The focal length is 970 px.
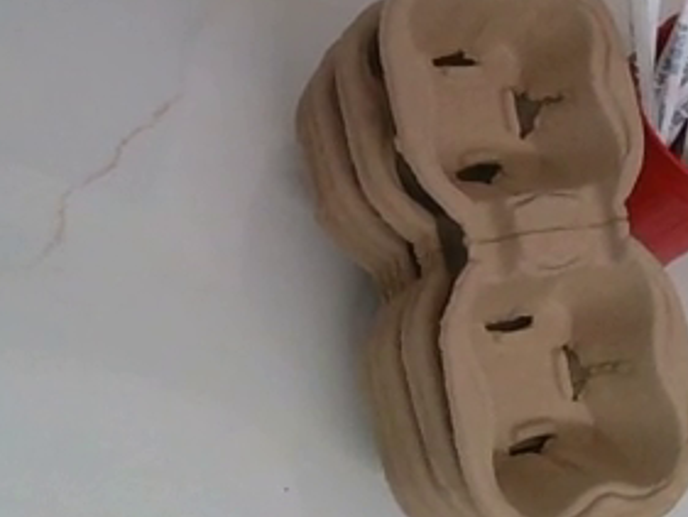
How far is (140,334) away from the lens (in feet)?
1.342

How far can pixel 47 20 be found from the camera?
17.42 inches

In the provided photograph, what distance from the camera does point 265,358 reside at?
42.0 centimetres

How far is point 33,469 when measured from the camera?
382mm

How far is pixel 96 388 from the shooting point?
1.304 ft

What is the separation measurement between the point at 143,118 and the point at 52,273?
81mm

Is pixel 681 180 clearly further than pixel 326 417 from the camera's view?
No

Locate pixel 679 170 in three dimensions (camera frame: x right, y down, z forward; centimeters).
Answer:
(13.4, -3.5, 37.6)

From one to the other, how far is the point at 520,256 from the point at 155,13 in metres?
0.226

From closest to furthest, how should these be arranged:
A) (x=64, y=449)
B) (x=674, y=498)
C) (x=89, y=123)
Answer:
(x=674, y=498) < (x=64, y=449) < (x=89, y=123)

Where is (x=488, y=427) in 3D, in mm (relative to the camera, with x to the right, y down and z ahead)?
(49, 56, 327)

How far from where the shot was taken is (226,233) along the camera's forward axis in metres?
0.433

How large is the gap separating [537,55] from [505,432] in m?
0.151

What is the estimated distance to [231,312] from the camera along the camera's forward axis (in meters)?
0.422

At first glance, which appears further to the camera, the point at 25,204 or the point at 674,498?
the point at 25,204

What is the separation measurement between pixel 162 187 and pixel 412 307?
14.2cm

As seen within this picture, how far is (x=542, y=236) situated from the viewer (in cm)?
34.3

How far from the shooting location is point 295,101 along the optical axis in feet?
1.522

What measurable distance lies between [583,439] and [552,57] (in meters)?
0.153

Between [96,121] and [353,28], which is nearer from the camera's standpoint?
[353,28]

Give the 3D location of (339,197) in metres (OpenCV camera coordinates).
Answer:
(-0.002, -0.024, 0.380)

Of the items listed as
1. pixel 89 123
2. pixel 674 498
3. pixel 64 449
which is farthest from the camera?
pixel 89 123

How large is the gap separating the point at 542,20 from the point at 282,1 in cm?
15.5
